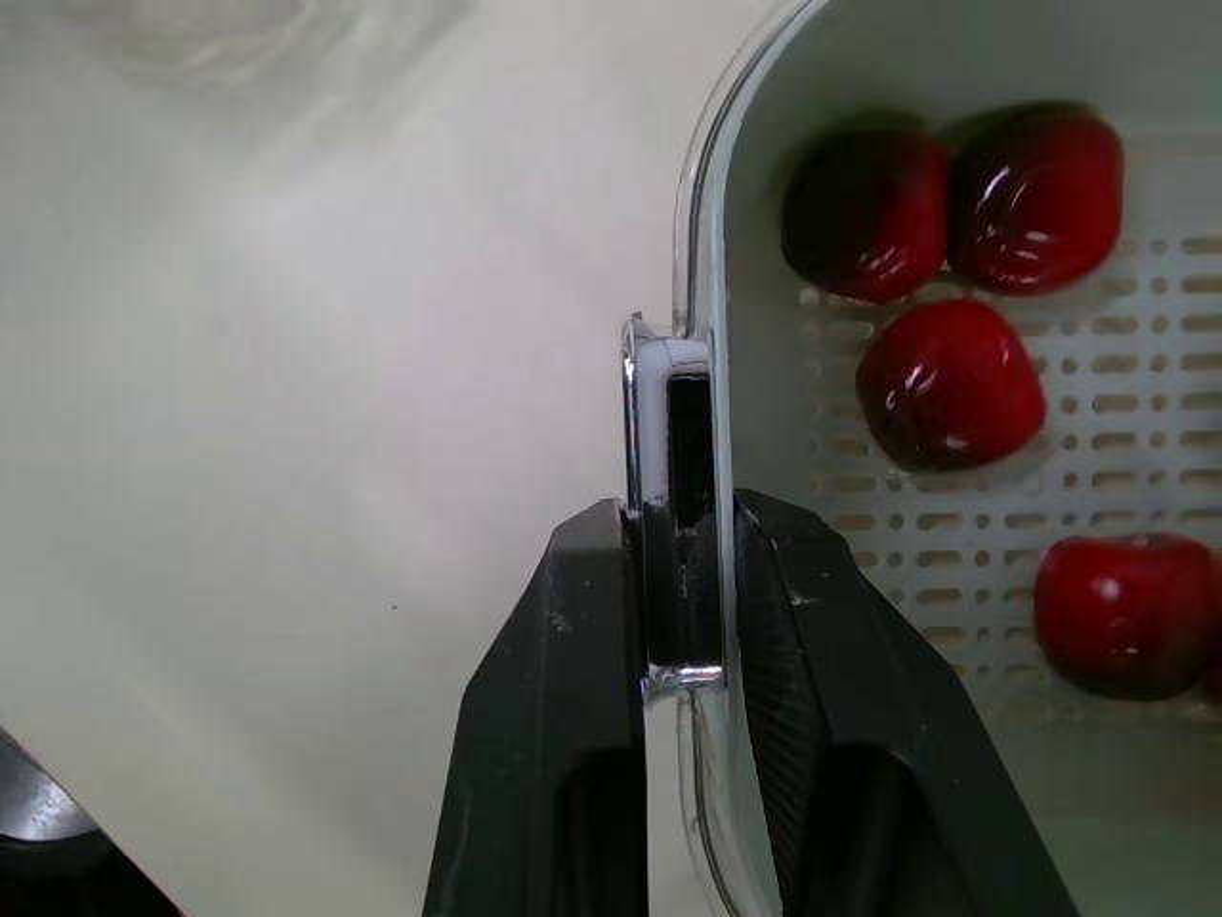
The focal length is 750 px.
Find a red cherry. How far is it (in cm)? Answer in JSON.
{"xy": [948, 383], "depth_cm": 13.5}
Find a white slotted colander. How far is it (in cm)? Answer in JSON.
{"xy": [1159, 392], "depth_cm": 15.2}
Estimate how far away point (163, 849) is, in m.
0.180
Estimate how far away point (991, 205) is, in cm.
13.0
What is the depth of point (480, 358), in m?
0.170
